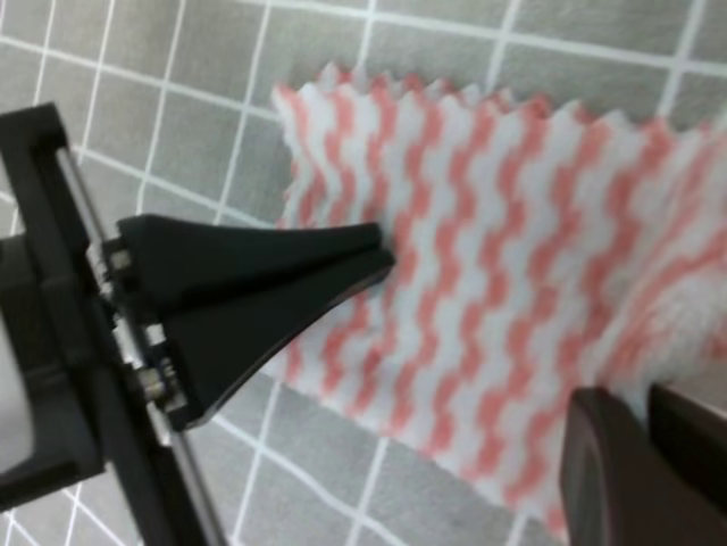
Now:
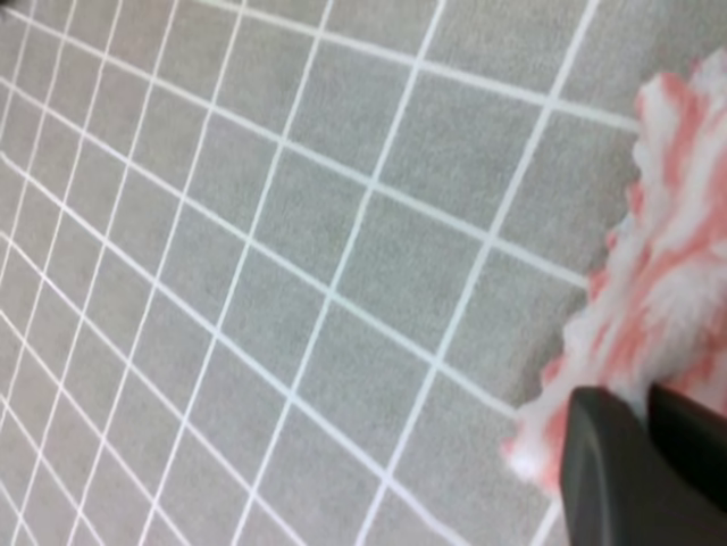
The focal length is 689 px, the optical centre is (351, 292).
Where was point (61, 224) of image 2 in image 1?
out of view
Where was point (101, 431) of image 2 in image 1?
out of view
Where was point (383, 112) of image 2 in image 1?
[149, 119]
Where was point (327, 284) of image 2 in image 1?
hidden
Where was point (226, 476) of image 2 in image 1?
hidden
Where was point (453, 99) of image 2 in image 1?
[192, 107]
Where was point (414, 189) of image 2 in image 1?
[174, 176]
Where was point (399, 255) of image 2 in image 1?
hidden
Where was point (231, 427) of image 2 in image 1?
hidden
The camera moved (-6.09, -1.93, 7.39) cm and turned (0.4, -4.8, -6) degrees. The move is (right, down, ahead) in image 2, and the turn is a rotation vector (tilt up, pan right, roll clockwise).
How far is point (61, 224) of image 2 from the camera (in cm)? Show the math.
Same point in image 1: out of view, so can't triangulate
Depth ~ 33.9 cm
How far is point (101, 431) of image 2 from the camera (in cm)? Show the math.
Same point in image 1: out of view, so can't triangulate
Depth ~ 30.5 cm
